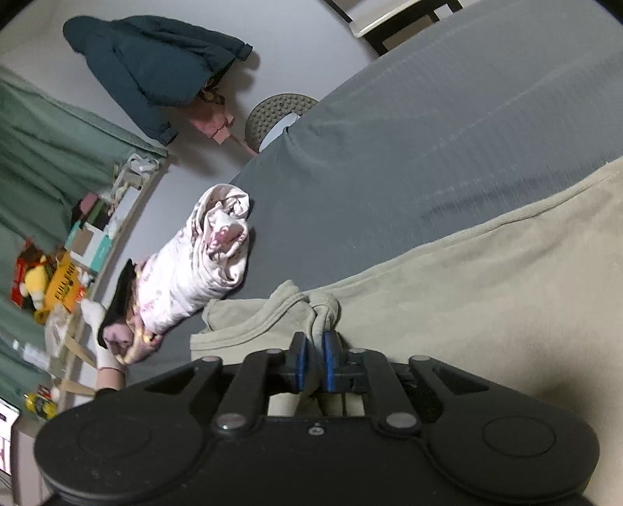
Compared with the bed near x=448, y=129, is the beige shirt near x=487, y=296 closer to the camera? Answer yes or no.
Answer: Yes
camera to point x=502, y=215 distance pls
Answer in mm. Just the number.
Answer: 111
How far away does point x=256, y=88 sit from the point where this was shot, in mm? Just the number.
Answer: 1313
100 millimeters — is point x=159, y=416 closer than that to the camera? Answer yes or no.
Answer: Yes
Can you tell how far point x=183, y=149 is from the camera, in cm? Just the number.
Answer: 132.7
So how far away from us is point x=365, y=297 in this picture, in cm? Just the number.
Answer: 15.5
